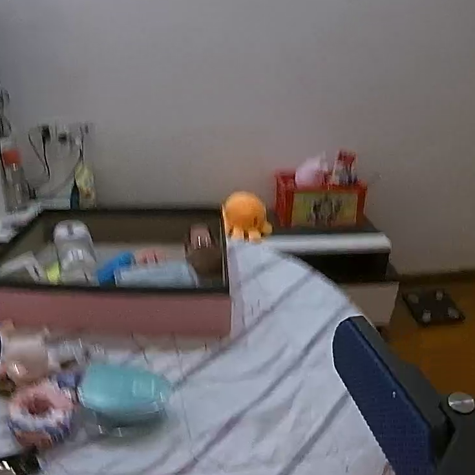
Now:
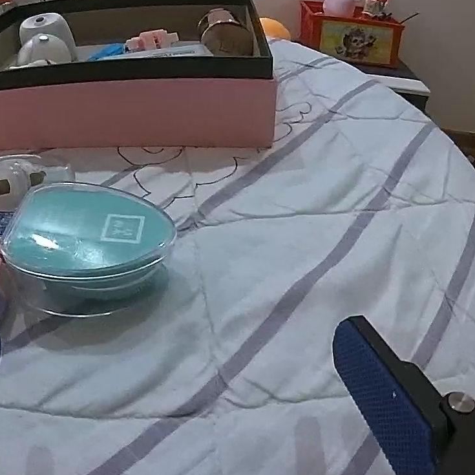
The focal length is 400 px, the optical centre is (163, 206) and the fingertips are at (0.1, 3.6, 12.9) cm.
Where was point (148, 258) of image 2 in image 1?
[156, 401]
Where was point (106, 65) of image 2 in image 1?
[126, 289]
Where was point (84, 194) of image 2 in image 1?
[117, 367]
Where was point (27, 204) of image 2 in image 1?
[88, 373]
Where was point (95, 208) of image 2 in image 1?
[127, 376]
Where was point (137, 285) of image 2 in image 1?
[150, 414]
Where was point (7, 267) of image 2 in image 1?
[76, 406]
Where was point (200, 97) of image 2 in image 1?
[184, 308]
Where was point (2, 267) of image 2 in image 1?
[74, 406]
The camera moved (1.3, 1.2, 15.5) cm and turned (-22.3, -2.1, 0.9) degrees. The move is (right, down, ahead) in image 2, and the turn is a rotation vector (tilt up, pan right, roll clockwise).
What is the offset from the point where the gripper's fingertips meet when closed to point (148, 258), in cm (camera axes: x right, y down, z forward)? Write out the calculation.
Match in image 1: (156, 401)
Lens distortion: too large to triangulate
Estimated depth ≈ 15.0 cm
Right of the camera = (x − centre x) × depth / focal length = (148 − 163) × 15.0 / 400 = -0.6 cm
Down from the camera = (y − centre y) × depth / focal length = (258 − 206) × 15.0 / 400 = 1.9 cm
Offset = (right, down, depth) − fingertips = (-0.6, 1.9, 15.0) − (0.1, 3.6, 12.9) = (-0.7, -1.7, 2.1) cm
Would the fingertips close on that exact spot? no
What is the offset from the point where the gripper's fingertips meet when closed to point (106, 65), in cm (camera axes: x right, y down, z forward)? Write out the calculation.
Match in image 1: (126, 289)
Lens distortion: too large to triangulate
Estimated depth ≈ 22.5 cm
Right of the camera ≈ -3.4 cm
Down from the camera ≈ -8.3 cm
Offset = (right, down, depth) − fingertips = (-3.4, -8.3, 22.5) − (0.1, 3.6, 12.9) = (-3.5, -11.9, 9.6) cm
Would the fingertips close on that exact spot? no
